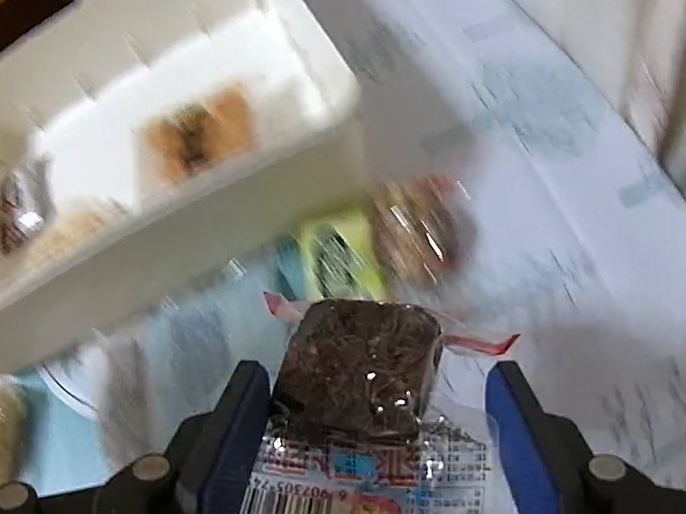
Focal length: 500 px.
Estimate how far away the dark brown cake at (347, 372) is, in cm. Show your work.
Physical size: about 3.7 cm
Edges: (279, 369), (434, 378)
Apparent size = sqrt((434 - 279)^2 + (378 - 369)^2) = 155 px
Distance = focal length * physical size / apparent size = 500 * 3.7 / 155 = 11.9 cm
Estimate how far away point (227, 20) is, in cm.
38.4
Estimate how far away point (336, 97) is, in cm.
21.6
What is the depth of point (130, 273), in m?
0.23
